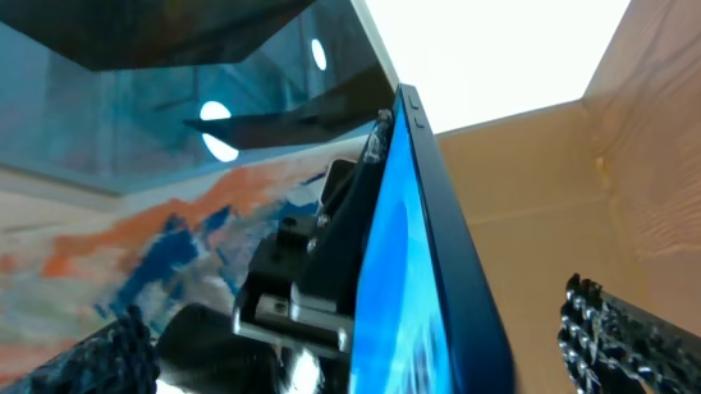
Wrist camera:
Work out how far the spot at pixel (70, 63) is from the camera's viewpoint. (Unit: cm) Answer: 68.4 cm
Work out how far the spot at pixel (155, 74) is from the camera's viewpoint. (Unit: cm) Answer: 74.4 cm
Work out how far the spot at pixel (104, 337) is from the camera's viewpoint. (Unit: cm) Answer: 8.0 cm
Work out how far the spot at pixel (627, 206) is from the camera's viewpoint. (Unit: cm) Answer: 79.4 cm
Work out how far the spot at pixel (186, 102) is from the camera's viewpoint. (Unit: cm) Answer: 84.3 cm
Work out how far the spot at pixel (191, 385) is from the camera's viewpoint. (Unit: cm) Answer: 21.1 cm
